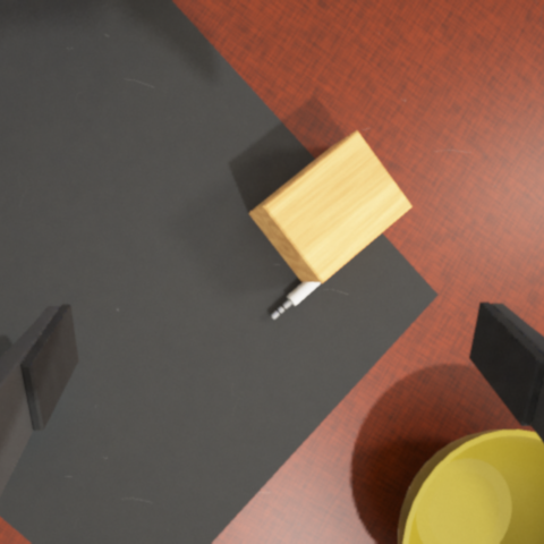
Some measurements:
What's the horizontal offset of the plug at pixel (295, 297) from the tool tip in this view? (in millimetres) Answer in JSON. Use signs: + is left.
Answer: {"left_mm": -21}
How far are the gripper fingertips from the block at pixel (331, 210)? (in millimetres) Answer in JSON.
Answer: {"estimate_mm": 130}
Can you tell which is nearer the fingertips, the bowl at pixel (496, 495) or the point at (228, 492)? Answer in JSON.
Answer: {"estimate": "point at (228, 492)"}
Going 60mm along the direction the fingers point: short of the plug at pixel (295, 297) still? Answer in JSON.
Answer: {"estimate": true}
Would the gripper still be short of the point at (268, 251) after advancing 86mm in the direction it points? Answer in JSON.
Answer: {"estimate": true}
Measure how far the point at (425, 417) is from the gripper's fingertips. (in millimetres) Answer in JSON.
Answer: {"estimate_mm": 204}
